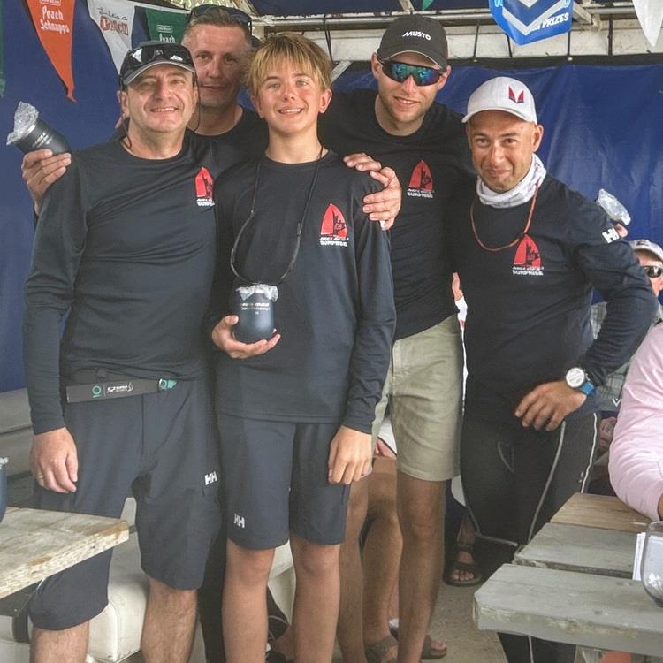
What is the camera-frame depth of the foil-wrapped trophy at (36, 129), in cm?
235.0
